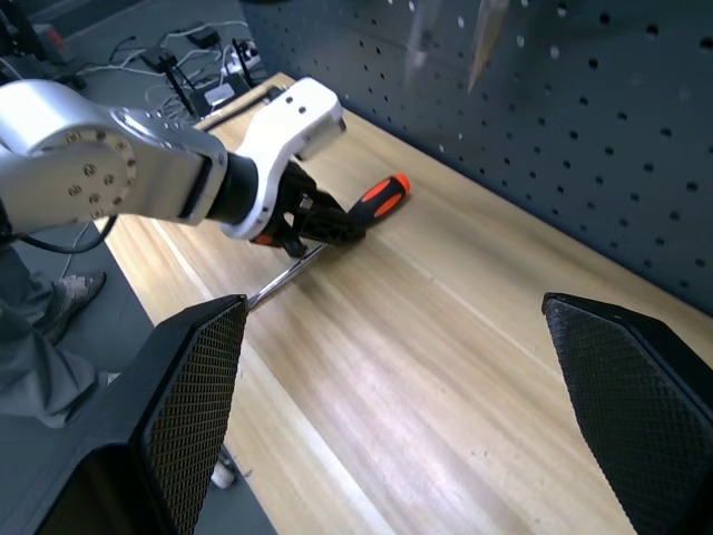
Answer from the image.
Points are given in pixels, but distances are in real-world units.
Input: I want to know how far the spot at pixel [460, 107] is from the spot at pixel [494, 289].
Output: Around 0.141 m.
Input: I want to know how far the spot at pixel [521, 171] is from the spot at pixel [318, 32].
Output: Around 0.259 m.
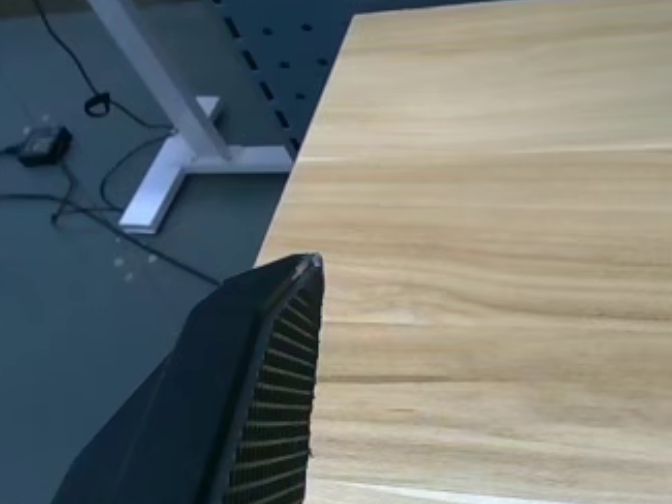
Input: I want to know how far the spot at pixel [511, 145] is from the spot at pixel [635, 58].
Output: Around 0.074 m.
Input: I want to know how far the spot at pixel [604, 430] is from the spot at pixel [571, 399].
Output: Around 0.016 m.
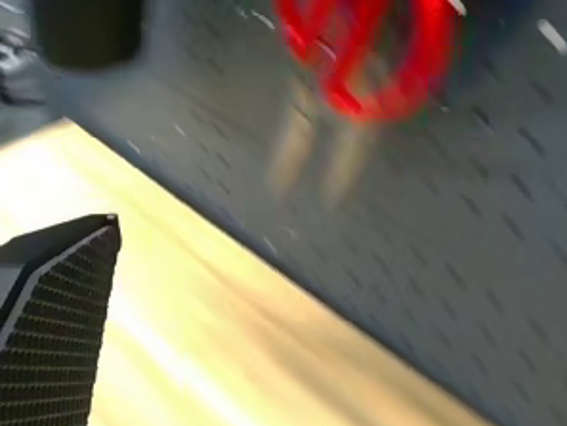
Input: I want to know how far the spot at pixel [161, 232] is from the spot at pixel [504, 306].
Output: Around 0.270 m.
Input: I want to know how far the spot at pixel [398, 178] is from the spot at pixel [487, 249].
Output: Around 0.054 m.
